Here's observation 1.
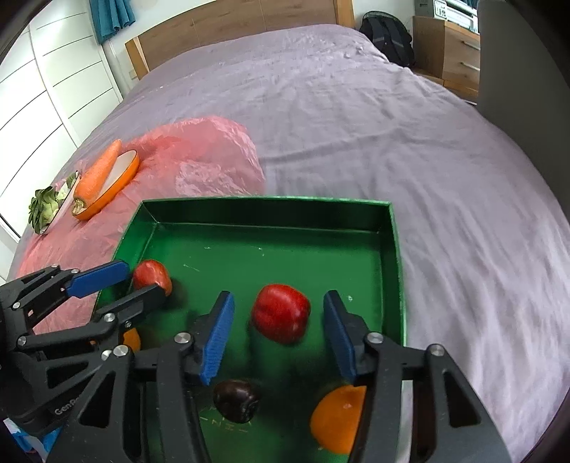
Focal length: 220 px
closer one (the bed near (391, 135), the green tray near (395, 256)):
green tray
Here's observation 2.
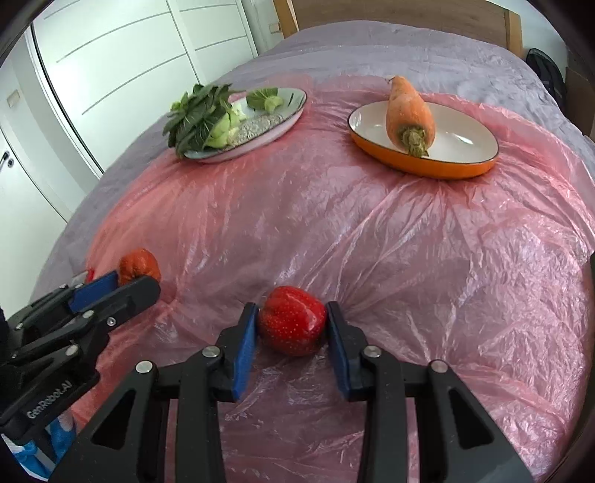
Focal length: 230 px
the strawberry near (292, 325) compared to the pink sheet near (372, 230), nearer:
strawberry
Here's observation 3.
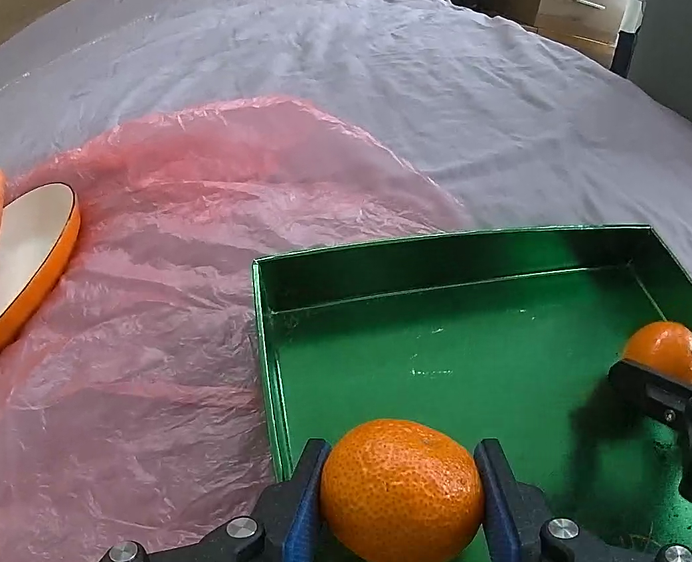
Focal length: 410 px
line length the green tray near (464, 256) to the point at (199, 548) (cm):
16.1
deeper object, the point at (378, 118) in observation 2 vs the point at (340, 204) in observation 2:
point at (378, 118) in observation 2
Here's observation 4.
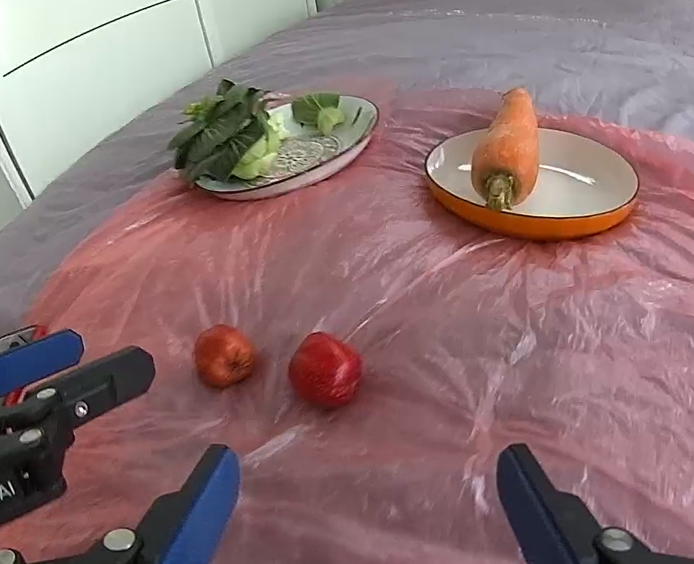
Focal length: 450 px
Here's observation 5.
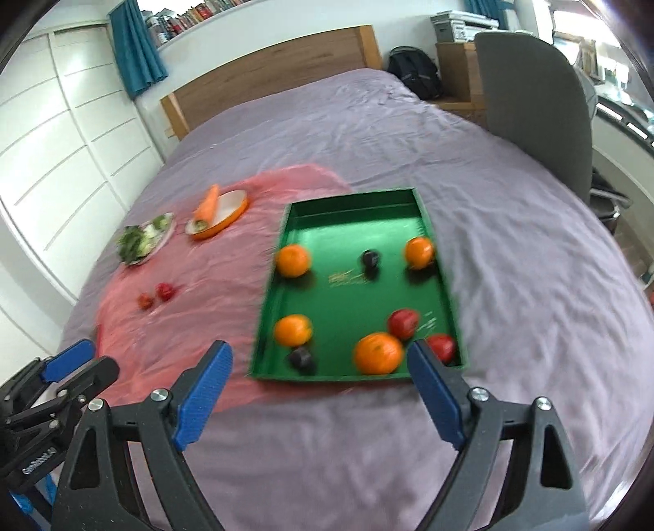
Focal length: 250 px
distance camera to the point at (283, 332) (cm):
26.9
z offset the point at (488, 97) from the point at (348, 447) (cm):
27.7
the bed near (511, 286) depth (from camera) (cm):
24.2
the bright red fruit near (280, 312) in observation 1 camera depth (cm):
11.0
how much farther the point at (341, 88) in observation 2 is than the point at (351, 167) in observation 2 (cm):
8.4
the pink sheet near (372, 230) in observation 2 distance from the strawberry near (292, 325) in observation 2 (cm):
7.7
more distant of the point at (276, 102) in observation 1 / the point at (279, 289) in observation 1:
point at (276, 102) in observation 1
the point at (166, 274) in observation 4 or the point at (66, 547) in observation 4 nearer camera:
point at (66, 547) in observation 4
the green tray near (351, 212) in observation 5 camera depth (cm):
41.9
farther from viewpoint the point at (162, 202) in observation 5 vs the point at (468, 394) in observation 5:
point at (162, 202) in observation 5
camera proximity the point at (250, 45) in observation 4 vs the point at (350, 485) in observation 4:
point at (350, 485) in observation 4
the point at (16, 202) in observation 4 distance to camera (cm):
79.3
